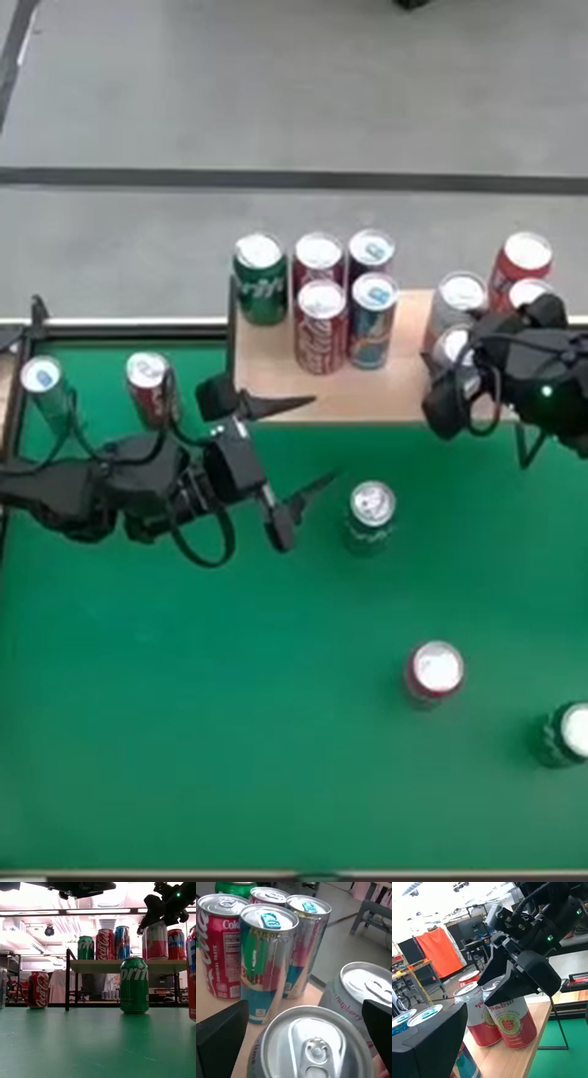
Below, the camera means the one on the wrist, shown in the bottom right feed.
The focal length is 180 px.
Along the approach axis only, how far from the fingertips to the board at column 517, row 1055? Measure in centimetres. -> 14.9
